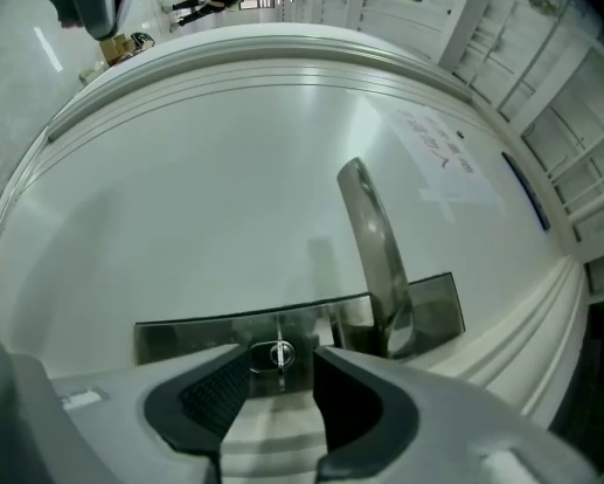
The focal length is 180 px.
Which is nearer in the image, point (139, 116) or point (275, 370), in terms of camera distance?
point (275, 370)

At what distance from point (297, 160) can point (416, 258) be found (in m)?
0.18

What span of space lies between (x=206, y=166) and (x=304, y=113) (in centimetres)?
18.4

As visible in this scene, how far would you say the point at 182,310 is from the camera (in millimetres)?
126

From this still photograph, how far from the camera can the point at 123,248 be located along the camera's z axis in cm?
13.8

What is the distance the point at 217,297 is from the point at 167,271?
5.9cm

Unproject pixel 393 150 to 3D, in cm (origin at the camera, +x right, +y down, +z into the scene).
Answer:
(14.3, -14.2, 24.8)

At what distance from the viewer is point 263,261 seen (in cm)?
15.5

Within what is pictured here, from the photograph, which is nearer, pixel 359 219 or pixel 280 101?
pixel 359 219

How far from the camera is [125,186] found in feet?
0.56

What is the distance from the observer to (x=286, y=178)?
0.20 metres

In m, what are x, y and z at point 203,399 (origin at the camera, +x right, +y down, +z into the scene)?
(-0.040, 0.068, 0.052)

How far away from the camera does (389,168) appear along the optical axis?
0.23 m

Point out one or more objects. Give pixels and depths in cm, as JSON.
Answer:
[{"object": "thin key", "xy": [280, 354], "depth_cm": 12.1}]

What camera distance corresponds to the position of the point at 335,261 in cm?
16.4

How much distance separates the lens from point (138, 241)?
0.473 ft

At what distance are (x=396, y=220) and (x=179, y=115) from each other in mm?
398

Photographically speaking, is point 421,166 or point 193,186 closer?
point 193,186
